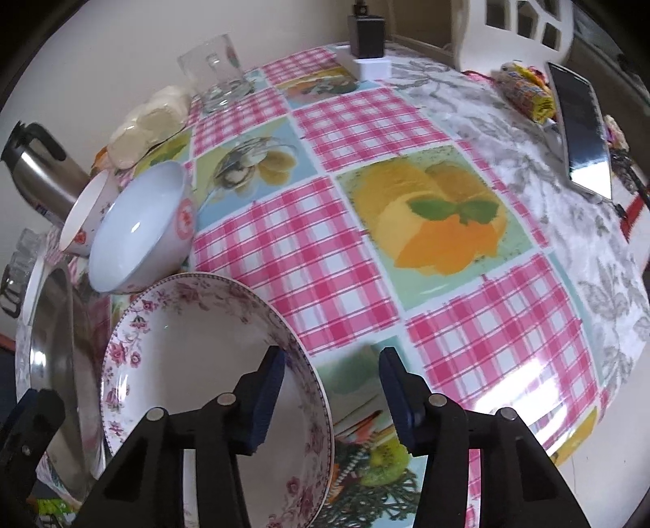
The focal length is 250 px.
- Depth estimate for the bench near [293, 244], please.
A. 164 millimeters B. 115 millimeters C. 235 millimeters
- A. 164 millimeters
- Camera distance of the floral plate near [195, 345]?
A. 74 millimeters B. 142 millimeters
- B. 142 millimeters
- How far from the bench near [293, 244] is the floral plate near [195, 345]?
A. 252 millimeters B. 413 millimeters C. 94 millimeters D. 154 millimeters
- C. 94 millimeters
